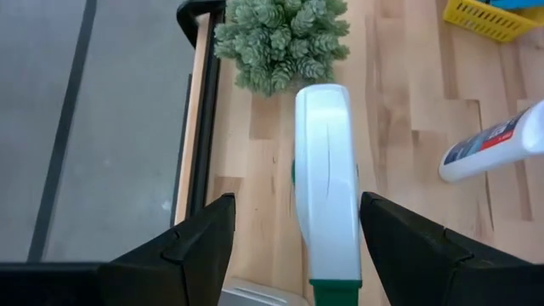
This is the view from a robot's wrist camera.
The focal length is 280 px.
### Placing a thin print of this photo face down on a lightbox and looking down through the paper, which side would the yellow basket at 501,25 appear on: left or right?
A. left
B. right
A

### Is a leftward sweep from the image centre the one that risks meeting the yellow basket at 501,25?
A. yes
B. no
B

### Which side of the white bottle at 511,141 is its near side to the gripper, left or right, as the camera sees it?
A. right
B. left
B

